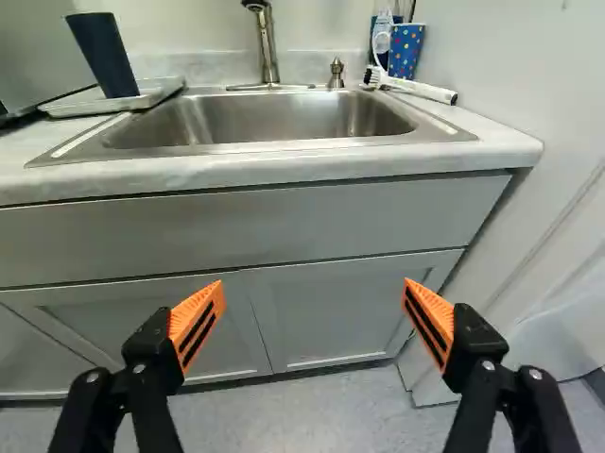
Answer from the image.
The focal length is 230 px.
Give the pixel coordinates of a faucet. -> (267, 43)
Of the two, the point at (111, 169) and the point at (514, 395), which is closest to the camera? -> point at (514, 395)
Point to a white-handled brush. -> (421, 90)
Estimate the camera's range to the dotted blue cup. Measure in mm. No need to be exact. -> 633
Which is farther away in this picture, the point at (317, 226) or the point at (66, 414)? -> point at (317, 226)
